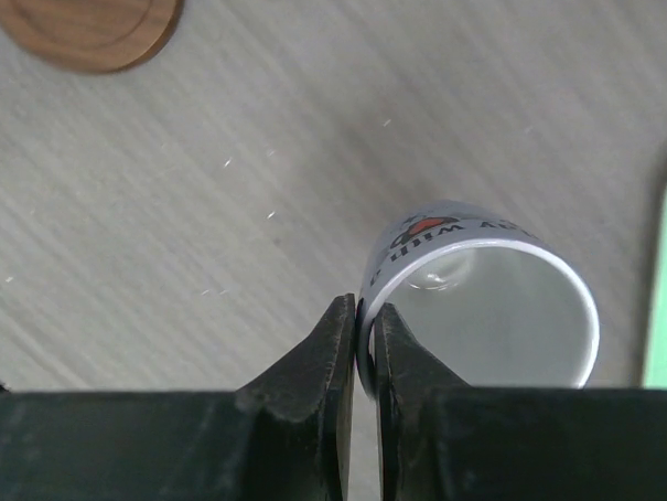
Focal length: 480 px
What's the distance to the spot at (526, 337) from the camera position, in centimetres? 15.0 cm
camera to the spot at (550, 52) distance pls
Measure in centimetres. 24.5 cm
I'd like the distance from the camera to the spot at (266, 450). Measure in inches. 1.4 in
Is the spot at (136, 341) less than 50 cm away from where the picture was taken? yep
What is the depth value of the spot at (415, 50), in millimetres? 244 mm
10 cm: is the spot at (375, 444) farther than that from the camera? yep
